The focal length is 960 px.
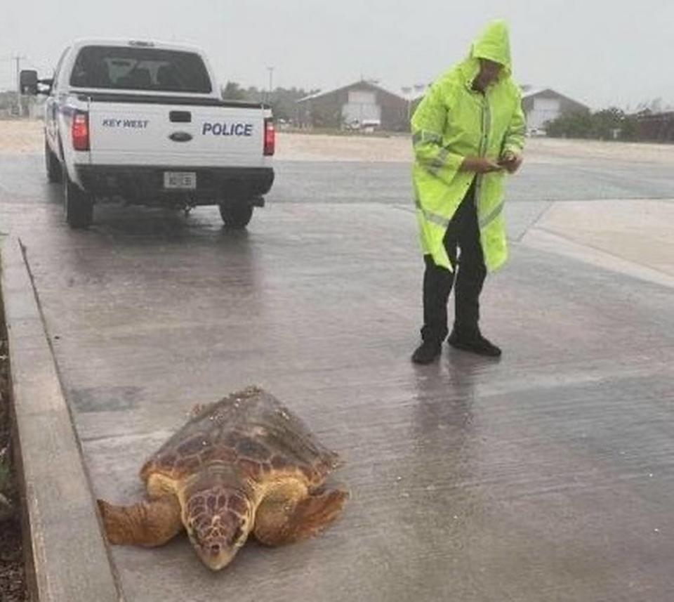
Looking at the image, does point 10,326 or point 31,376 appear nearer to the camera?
point 31,376

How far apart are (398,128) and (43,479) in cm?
6561

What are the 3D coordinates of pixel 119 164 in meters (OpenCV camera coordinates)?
(-2.05, -1.28, 9.03)

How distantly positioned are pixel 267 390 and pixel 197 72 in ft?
23.9

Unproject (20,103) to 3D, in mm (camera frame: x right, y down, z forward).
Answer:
(-21394, -13315, 64812)

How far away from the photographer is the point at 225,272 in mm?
8000

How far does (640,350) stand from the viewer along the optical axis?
615cm

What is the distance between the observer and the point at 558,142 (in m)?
41.2

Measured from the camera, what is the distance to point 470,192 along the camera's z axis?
554 cm

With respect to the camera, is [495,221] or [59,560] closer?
[59,560]

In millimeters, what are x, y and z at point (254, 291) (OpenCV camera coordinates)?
(-633, -75, 7367)

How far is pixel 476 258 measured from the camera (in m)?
5.77

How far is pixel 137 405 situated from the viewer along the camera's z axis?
478 centimetres

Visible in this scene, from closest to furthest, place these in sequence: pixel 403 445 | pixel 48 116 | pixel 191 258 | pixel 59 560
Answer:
1. pixel 59 560
2. pixel 403 445
3. pixel 191 258
4. pixel 48 116

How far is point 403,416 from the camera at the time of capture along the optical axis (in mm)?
4781

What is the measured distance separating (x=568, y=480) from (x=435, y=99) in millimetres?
2287

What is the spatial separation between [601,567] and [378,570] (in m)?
0.79

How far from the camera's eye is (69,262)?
26.8ft

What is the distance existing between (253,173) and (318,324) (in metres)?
3.41

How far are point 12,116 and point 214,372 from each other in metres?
56.5

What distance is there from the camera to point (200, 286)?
7449 millimetres

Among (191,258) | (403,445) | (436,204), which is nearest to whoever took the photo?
(403,445)

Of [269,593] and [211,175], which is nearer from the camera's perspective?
[269,593]
